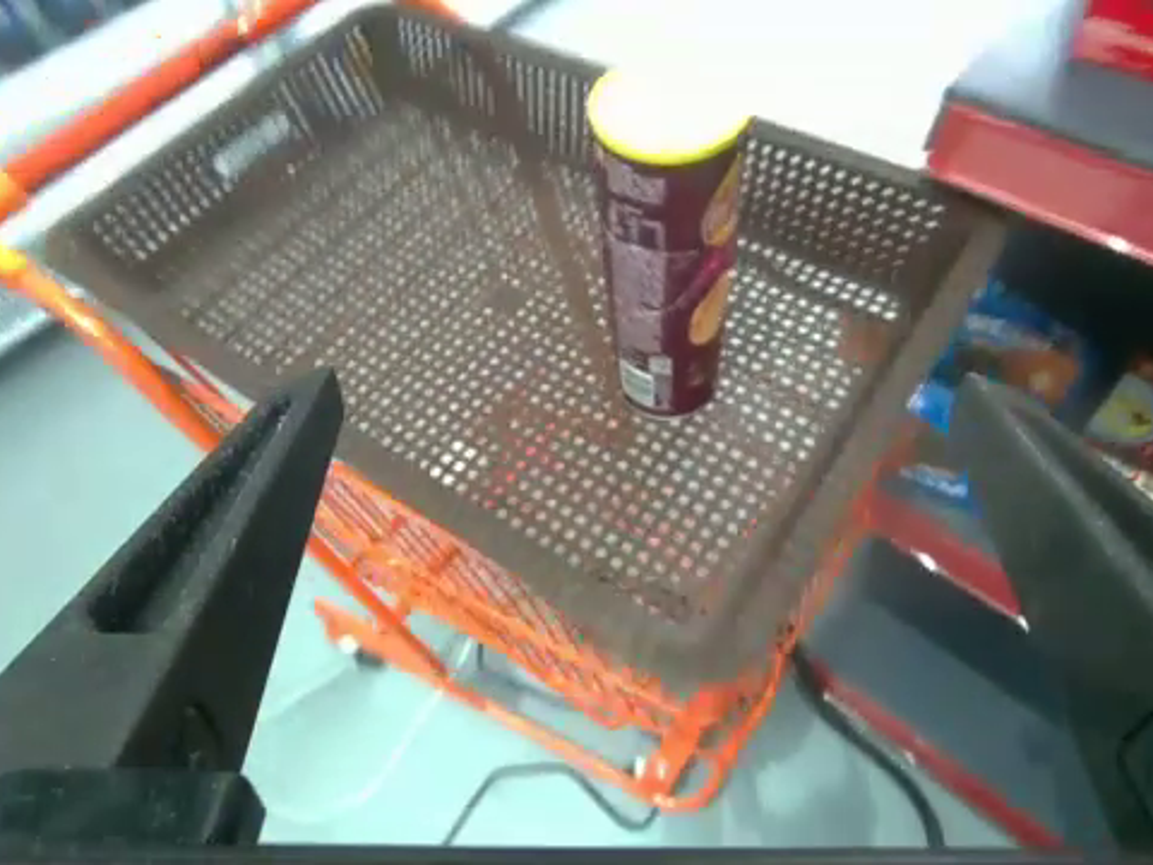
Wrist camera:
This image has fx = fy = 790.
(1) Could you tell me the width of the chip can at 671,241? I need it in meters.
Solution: 0.064 meters
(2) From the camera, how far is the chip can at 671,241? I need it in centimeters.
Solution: 36.0 centimeters
